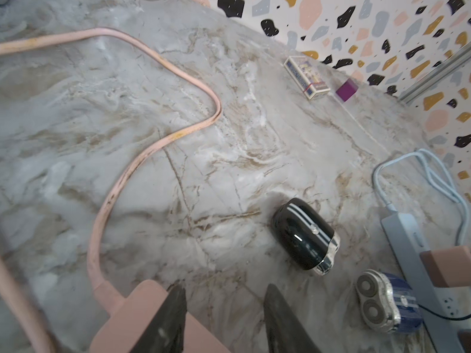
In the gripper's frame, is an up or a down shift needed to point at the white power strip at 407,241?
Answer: down
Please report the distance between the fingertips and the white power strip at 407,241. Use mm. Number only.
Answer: 317
